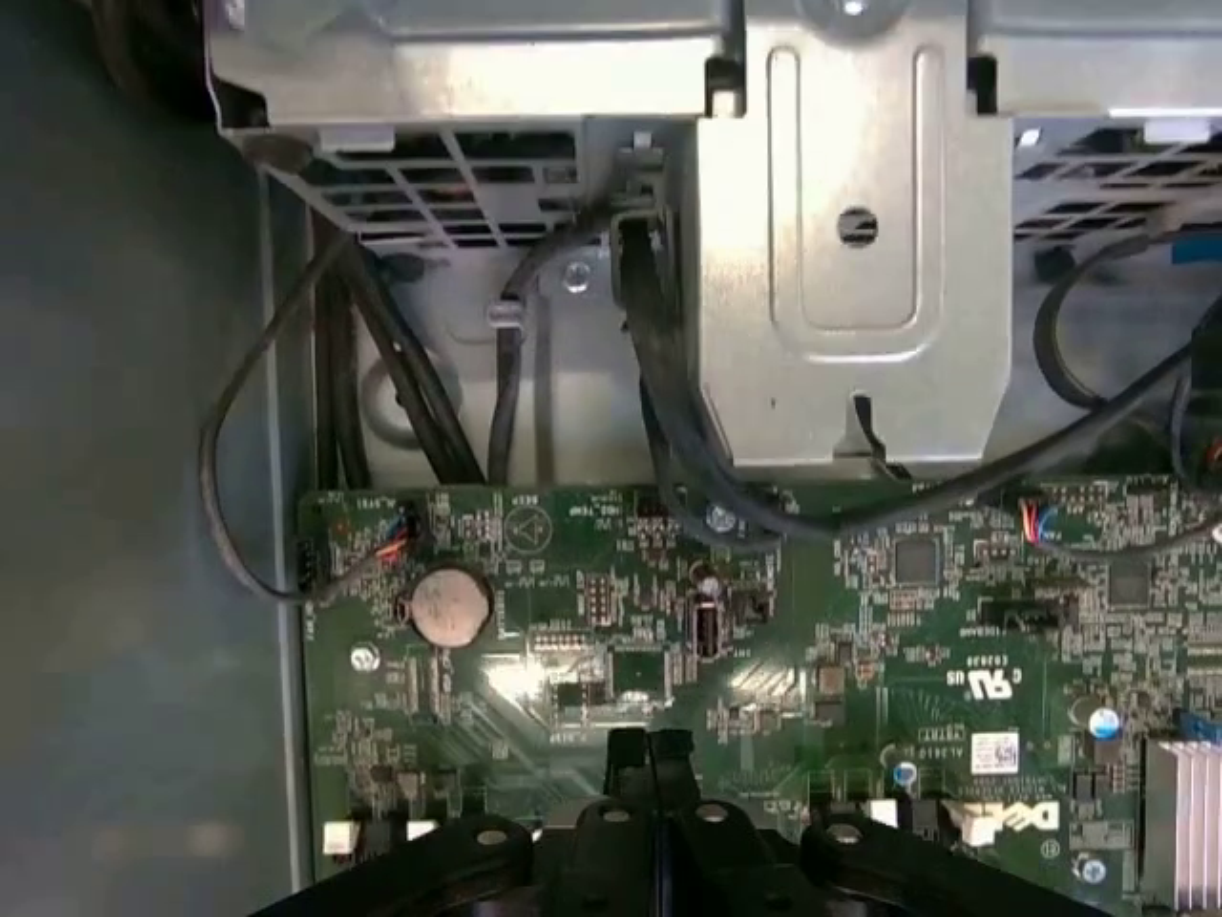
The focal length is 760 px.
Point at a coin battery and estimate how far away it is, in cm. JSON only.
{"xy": [451, 602], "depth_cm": 19.3}
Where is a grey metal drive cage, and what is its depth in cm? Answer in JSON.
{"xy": [858, 287], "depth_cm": 11.4}
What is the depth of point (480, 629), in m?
0.197
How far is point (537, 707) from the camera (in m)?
0.201
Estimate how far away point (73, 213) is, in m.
0.119
